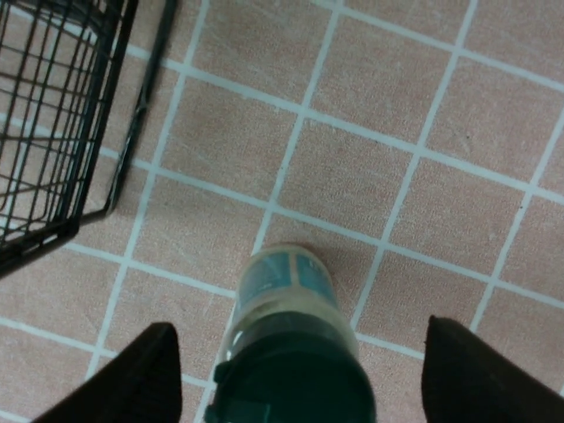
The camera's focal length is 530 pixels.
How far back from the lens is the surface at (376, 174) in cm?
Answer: Around 22.0 cm
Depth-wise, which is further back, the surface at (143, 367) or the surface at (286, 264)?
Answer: The surface at (286, 264)
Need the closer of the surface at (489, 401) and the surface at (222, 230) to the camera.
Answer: The surface at (489, 401)
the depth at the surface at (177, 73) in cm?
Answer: Around 21.4 cm
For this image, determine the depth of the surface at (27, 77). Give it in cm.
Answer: Around 21.2 cm
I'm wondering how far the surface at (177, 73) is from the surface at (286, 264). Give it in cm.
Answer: Around 8.9 cm
